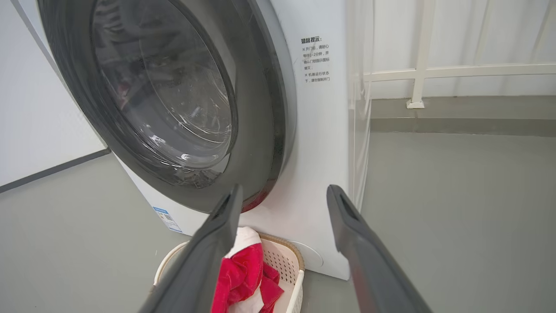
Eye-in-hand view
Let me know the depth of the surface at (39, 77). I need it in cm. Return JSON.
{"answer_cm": 122.4}
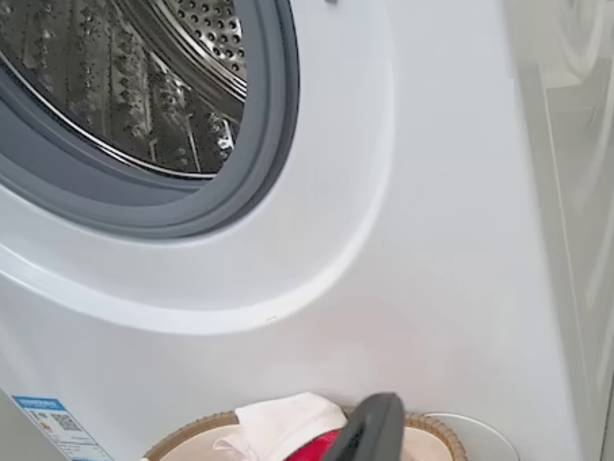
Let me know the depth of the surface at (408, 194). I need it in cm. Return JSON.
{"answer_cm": 42.2}
